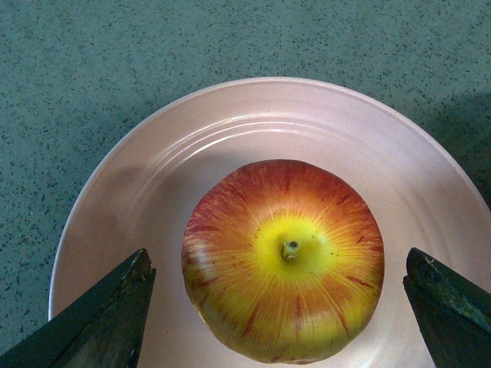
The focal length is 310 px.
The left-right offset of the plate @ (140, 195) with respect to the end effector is 64 mm left.
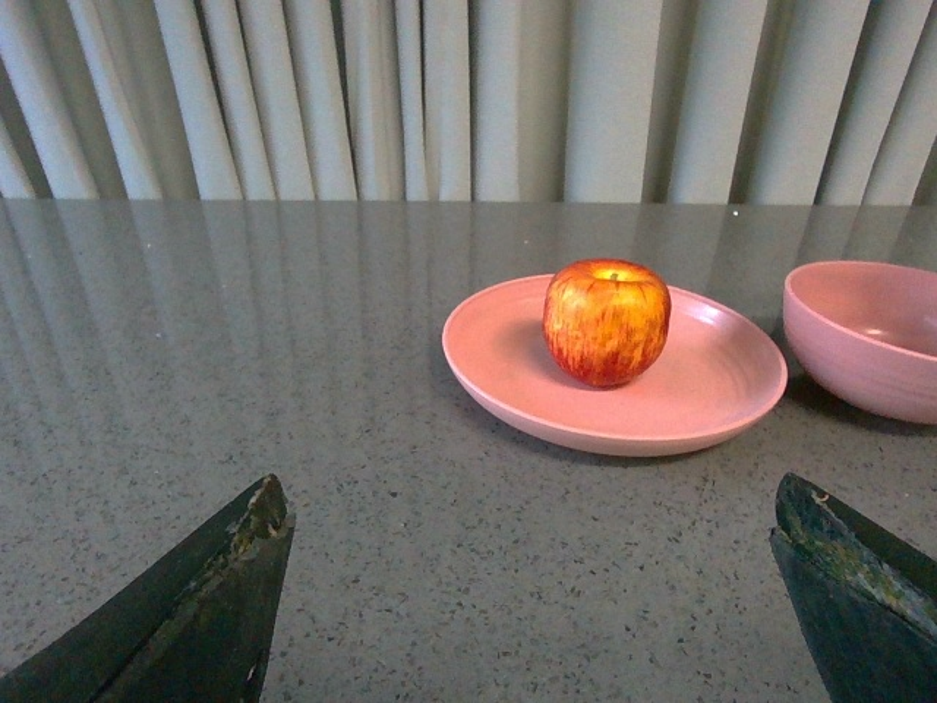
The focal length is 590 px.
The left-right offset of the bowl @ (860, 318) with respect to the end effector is 246 mm right.
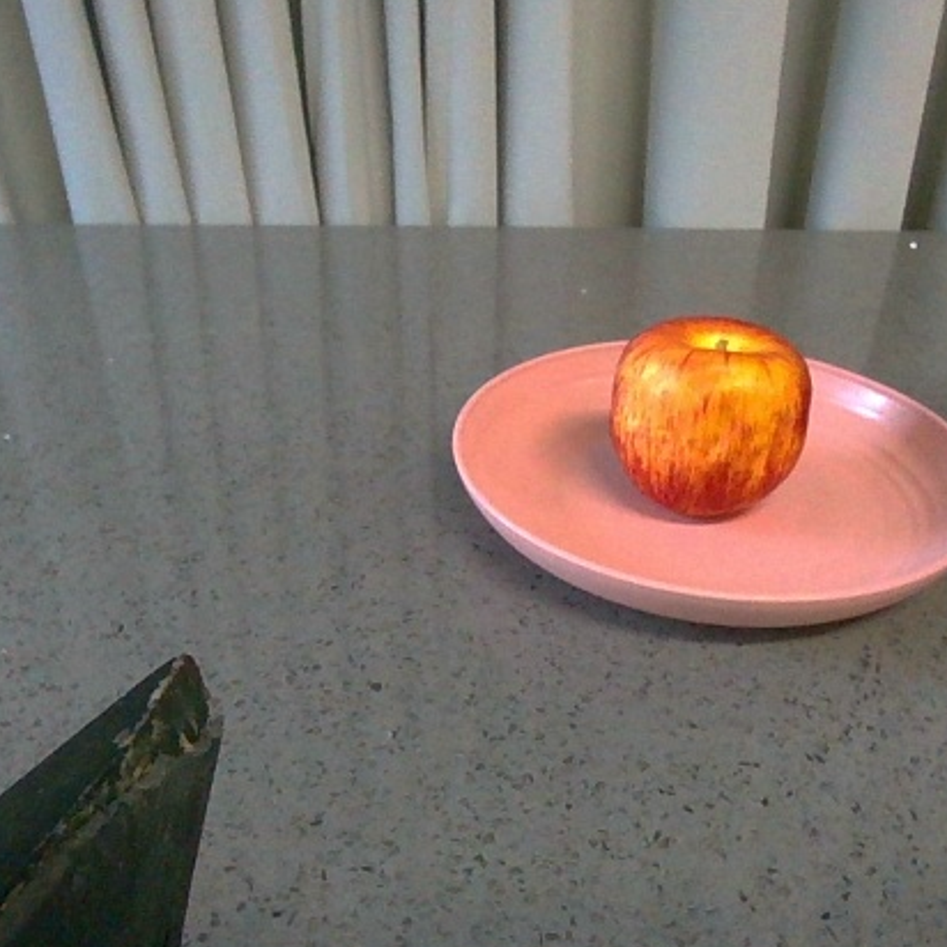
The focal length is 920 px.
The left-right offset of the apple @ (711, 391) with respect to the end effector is 63 mm right.
